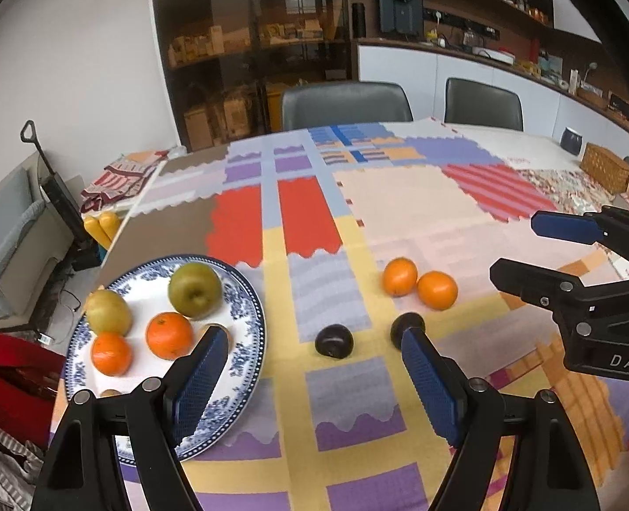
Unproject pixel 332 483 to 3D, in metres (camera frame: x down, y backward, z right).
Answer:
(0.144, -0.126, 0.011)

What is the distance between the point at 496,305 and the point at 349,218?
0.19 metres

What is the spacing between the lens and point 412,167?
0.42 meters

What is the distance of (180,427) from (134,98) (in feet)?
5.57

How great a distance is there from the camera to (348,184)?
1.255ft

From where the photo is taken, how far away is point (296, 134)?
0.57 m

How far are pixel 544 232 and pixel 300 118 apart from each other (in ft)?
2.02

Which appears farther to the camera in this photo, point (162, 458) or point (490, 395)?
point (490, 395)

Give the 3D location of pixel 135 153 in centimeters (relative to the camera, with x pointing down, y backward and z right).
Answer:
(-60.1, -124.4, -104.3)

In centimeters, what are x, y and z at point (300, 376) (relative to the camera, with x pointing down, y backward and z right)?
(8.9, -18.5, -1.1)

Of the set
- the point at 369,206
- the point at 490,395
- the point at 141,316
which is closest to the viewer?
the point at 490,395

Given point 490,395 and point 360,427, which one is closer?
point 490,395

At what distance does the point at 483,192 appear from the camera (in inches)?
14.08

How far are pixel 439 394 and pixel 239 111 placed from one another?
135.3 cm

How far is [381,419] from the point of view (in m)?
0.16

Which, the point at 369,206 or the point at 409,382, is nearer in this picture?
the point at 409,382

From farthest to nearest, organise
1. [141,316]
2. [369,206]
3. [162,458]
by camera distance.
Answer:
[369,206] → [141,316] → [162,458]

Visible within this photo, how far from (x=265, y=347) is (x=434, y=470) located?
152 millimetres

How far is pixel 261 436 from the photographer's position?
0.498 feet

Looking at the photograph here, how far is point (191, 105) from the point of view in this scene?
1.06 meters

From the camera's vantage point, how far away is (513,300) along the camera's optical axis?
0.699 ft

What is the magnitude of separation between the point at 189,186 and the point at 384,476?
1.584 feet

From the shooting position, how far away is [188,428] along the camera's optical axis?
0.07 meters
